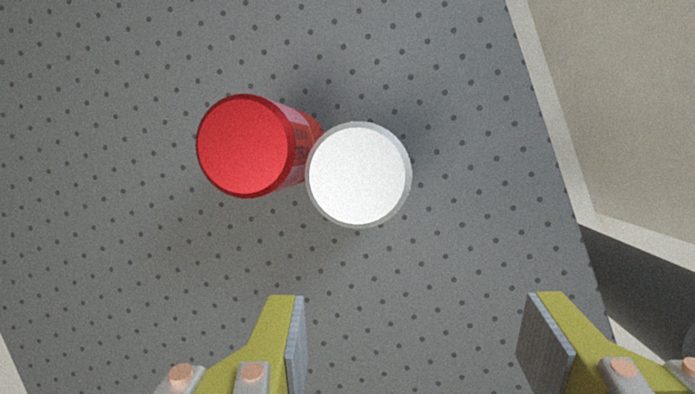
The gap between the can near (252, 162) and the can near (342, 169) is 0.3 inches.
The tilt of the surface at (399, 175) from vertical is 90 degrees.
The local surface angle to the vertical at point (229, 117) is 90 degrees.
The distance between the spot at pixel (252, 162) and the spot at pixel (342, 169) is 2.2 inches.
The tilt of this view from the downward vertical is 10 degrees.
